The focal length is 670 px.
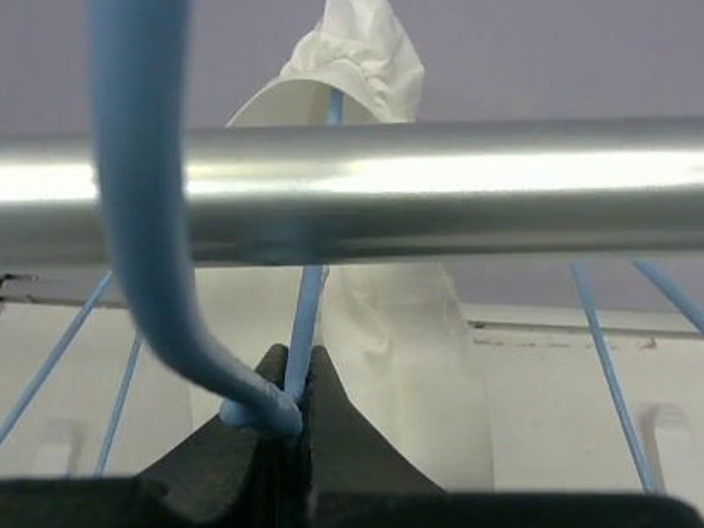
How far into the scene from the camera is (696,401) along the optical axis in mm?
609

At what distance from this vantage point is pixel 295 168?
0.296 ft

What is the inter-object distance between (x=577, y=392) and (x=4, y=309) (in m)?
0.584

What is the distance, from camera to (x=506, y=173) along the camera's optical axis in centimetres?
9.1

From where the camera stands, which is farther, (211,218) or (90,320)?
(90,320)

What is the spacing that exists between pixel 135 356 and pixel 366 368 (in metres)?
0.486

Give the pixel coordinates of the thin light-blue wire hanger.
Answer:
(138,119)

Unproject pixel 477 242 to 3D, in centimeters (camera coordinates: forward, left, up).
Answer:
(9.5, -1.7, 0.3)

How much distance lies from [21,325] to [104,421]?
156 mm

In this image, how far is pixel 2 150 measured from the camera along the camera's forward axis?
91mm

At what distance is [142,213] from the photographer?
0.057 metres

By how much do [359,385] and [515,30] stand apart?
1.009 ft

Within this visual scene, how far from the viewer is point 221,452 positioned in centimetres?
9.1

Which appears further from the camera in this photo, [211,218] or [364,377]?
[364,377]

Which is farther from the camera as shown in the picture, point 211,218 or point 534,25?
point 534,25

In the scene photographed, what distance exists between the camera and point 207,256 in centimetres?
9.4

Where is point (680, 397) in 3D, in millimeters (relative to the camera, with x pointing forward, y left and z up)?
(612, -298, -121)

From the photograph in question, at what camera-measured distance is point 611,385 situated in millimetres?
617
